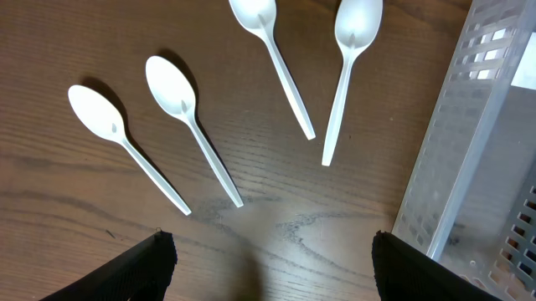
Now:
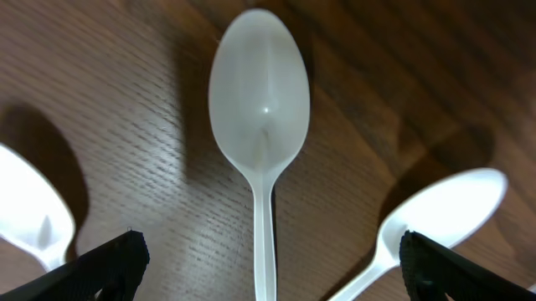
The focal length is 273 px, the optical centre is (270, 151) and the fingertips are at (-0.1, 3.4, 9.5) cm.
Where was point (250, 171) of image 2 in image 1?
[257, 29]
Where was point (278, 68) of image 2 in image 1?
out of view
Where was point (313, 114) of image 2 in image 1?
out of view
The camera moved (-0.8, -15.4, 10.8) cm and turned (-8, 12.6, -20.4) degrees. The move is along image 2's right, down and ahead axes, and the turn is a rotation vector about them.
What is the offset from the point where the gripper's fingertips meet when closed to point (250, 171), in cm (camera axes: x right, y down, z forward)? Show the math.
Match in image 1: (257, 29)
Lens distortion: small
Corrected for the turn = (257, 29) rotated by (8, -12.6, 20.4) degrees = (249, -30)
Shift in y = -30 − 171 = -201 px
Pixels from centre = -30 − 151 = -181 px
Depth = (focal length × move down − pixels from centre × move ahead) ÷ shift = (273 × (-15.4) − (-181) × 10.8) ÷ (-201) = (-4204.2 − (-1954.8)) ÷ (-201) = -2249.4 ÷ (-201) = 11.2 cm
Right of the camera = (x − centre x) × depth ÷ focal length = (250 − 270) × 11.2 ÷ 273 = -0.8 cm
Down from the camera = (y − centre y) × depth ÷ focal length = (171 − 151) × 11.2 ÷ 273 = 0.8 cm
Offset = (right, down, depth) − fingertips = (-0.8, 0.8, 11.2) − (-0.1, 3.4, 9.5) = (-0.7, -2.6, 1.7) cm
Between the fingers? no
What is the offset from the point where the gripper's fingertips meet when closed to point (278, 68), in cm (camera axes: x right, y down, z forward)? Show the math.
Match in image 1: out of view, so can't triangulate
Estimated depth ≈ 9.8 cm
Right of the camera = (x − centre x) × depth ÷ focal length = (278 − 270) × 9.8 ÷ 273 = 0.3 cm
Down from the camera = (y − centre y) × depth ÷ focal length = (68 − 151) × 9.8 ÷ 273 = -3.0 cm
Offset = (right, down, depth) − fingertips = (0.3, -3.0, 9.8) − (-0.1, 3.4, 9.5) = (0.4, -6.4, 0.3) cm
Between the fingers? no
